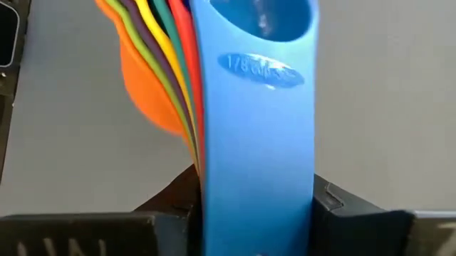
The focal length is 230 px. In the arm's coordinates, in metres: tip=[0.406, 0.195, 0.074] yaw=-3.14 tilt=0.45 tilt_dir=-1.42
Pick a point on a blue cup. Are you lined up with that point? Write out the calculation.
Blue cup: pixel (258, 107)
Going straight down, the gripper lands at: (248, 168)
Error right in the picture ≈ 0.002 m
Error up in the picture ≈ 0.020 m
Picture right, in the arm's axes = (cos(yaw), sin(yaw)) = (cos(-3.14), sin(-3.14)) = (-1.000, -0.002)
Picture up, in the arm's axes = (-sin(yaw), cos(yaw)) = (0.002, -1.000)
Move = error right × picture right + error up × picture up = 0.002 × (-1.000, -0.002) + 0.020 × (0.002, -1.000) = (-0.002, -0.020) m
New position = tip + move = (0.406, 0.195) + (-0.002, -0.020) = (0.404, 0.175) m
Length of the move = √((-0.002)² + (-0.020)²) = 0.02010 m
Lined up (within 0.02 m)? 0.02010 ≥ 0.02, so no
